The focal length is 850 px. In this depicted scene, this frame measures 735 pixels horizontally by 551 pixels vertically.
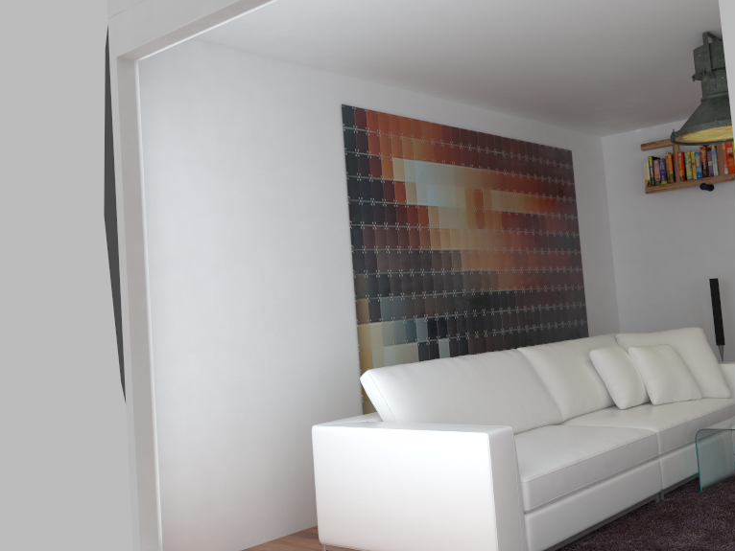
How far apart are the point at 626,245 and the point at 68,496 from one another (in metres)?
4.87

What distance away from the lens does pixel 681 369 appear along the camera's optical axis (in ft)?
17.3

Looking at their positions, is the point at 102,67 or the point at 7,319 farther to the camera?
the point at 102,67

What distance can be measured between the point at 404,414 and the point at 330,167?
162cm

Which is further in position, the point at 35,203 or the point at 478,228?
the point at 478,228

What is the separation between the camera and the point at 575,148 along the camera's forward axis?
7.09 metres

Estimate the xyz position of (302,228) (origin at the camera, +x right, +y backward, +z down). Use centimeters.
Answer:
(-35, -464, -26)

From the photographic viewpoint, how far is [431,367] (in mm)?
4226

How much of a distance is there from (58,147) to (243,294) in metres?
1.90

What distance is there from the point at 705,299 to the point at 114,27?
5142mm

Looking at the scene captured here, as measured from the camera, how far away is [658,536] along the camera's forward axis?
3.78m

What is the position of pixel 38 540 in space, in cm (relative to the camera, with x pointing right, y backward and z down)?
(-178, -470, 144)

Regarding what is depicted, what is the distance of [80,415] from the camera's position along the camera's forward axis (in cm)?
518

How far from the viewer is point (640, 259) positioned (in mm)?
7260

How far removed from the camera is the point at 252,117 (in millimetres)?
4435

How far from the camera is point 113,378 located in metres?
5.46

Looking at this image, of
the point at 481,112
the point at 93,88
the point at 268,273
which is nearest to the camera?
the point at 268,273

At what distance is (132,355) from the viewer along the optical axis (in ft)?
11.7

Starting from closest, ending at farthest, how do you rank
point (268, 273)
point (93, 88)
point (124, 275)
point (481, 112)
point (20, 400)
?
point (124, 275)
point (268, 273)
point (20, 400)
point (93, 88)
point (481, 112)

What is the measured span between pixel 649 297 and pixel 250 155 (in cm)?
419

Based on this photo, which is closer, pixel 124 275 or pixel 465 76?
pixel 124 275

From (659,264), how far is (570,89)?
2152mm

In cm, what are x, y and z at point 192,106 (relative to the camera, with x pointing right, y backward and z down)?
(-86, -414, -83)
